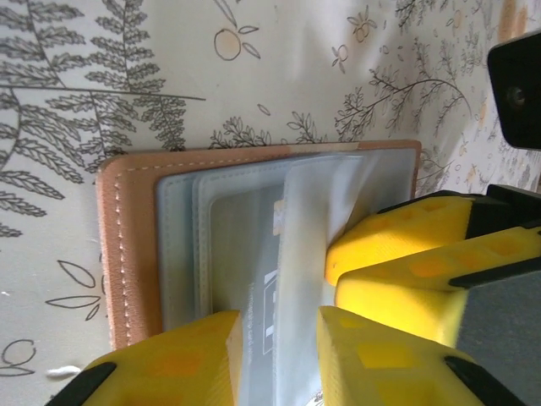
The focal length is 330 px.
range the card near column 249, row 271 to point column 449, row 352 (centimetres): 5.9
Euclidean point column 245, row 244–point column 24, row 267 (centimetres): 5.5
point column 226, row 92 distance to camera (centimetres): 9.1
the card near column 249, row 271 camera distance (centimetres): 10.5
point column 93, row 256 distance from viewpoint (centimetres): 7.6
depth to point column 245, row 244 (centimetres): 10.1
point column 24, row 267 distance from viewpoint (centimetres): 6.7
